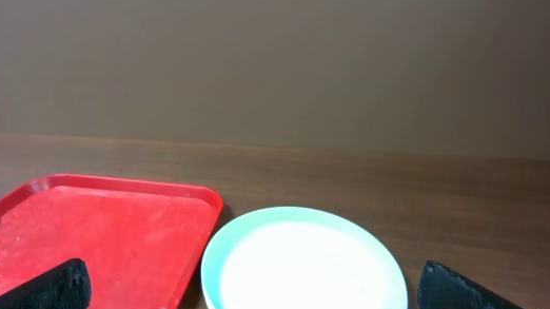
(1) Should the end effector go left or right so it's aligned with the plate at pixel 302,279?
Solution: right
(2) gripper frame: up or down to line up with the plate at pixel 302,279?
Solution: down
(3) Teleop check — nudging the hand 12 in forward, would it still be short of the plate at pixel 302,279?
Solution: no
